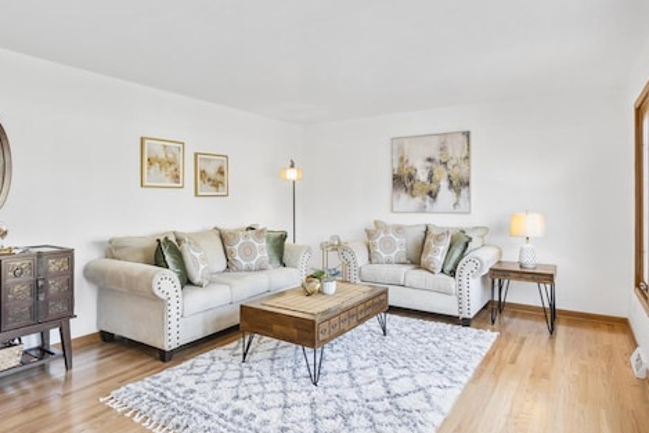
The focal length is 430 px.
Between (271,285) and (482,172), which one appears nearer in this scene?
(271,285)

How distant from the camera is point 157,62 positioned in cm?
347

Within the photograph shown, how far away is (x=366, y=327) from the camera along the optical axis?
4.21m

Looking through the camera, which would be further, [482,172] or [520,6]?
[482,172]

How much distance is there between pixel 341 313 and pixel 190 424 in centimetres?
121

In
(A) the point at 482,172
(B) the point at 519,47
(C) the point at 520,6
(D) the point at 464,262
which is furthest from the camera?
(A) the point at 482,172

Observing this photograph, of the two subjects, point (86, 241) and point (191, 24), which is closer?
point (191, 24)

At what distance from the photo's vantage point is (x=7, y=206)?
3.20 meters

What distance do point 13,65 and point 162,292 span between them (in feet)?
6.98

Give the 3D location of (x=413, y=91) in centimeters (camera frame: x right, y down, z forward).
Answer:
(94, -134, 458)

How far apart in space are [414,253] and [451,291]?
861 mm

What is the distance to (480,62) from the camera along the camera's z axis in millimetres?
3601

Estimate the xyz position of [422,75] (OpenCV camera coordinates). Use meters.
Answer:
(0.90, -1.31, 3.95)

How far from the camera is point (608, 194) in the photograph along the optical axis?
14.9 ft

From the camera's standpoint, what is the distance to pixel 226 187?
5.22 metres

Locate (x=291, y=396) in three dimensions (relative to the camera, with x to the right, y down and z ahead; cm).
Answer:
(-22, 113, 277)

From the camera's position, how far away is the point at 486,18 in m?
2.69

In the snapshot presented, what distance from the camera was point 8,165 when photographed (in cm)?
318

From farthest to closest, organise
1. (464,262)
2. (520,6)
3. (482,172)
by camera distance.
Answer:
1. (482,172)
2. (464,262)
3. (520,6)

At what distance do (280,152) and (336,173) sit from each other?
2.90 ft

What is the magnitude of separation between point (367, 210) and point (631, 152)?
9.89 feet

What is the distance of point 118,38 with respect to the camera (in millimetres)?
2914

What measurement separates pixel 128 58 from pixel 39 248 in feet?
5.42
